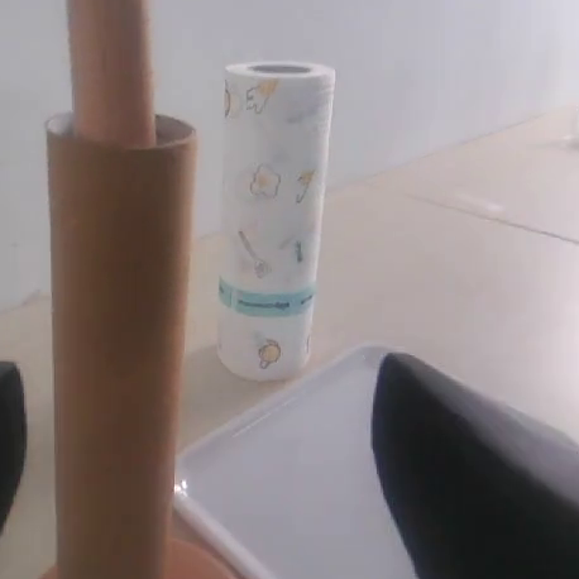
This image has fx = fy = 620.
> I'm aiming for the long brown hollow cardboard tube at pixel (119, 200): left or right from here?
left
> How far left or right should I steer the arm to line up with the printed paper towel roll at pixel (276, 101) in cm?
right 5.2 centimetres
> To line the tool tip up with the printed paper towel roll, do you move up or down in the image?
up
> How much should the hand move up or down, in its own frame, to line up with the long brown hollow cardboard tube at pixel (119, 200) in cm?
up 2.3 centimetres
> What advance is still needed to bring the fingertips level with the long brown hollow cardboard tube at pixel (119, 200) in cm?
8.6 centimetres
